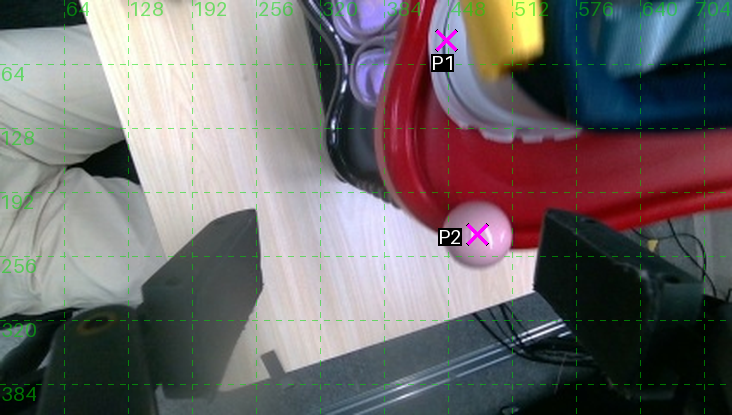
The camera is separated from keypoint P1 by 6.4 inches.
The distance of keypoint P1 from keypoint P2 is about 3.4 inches.
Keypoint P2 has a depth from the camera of 6.5 inches.
